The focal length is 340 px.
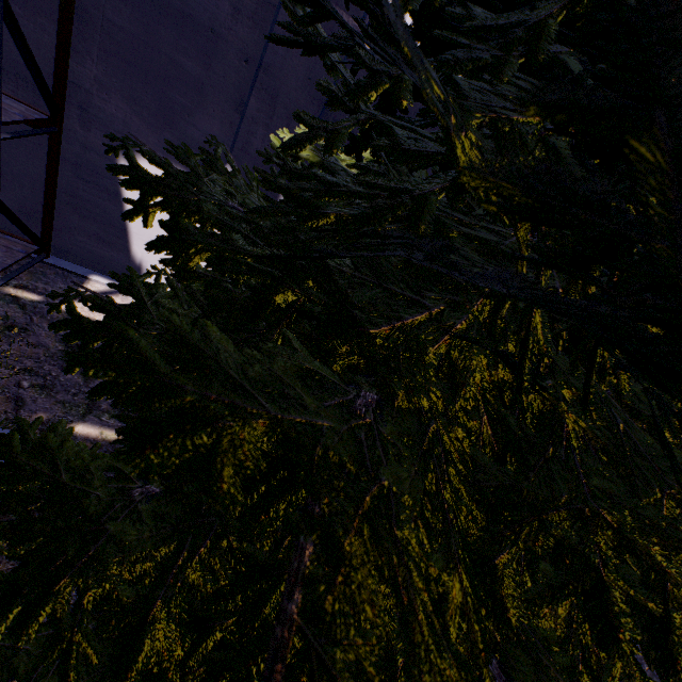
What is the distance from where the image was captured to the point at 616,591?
0.90 m

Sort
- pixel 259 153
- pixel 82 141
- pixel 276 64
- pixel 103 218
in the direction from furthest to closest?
1. pixel 103 218
2. pixel 82 141
3. pixel 276 64
4. pixel 259 153

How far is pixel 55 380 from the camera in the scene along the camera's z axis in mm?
4250

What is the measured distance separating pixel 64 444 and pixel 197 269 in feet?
4.45

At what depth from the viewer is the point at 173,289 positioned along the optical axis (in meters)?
3.14

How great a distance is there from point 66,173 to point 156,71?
204 centimetres

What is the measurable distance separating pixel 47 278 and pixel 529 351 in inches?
272

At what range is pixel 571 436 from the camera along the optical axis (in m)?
1.42

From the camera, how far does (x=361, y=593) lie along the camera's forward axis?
453mm

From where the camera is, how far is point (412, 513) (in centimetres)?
74

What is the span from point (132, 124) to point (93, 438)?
429 centimetres

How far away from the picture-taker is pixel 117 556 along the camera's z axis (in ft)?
4.36

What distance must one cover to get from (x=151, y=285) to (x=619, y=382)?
3872 mm

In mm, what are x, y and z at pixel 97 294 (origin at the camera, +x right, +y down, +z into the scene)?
(-1701, -324, 2383)

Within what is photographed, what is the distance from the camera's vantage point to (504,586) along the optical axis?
957 mm

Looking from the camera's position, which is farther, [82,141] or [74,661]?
[82,141]

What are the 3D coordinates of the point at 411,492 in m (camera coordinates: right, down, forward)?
(0.16, 0.34, 0.77)

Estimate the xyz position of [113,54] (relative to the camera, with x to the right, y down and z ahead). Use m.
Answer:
(-2.93, -3.68, 4.39)

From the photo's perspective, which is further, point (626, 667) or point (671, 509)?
point (626, 667)

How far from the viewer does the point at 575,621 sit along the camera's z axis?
1613mm

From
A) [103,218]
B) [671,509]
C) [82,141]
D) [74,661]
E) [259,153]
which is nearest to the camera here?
[74,661]

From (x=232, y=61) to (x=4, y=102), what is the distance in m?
2.86

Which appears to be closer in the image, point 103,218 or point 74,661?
point 74,661
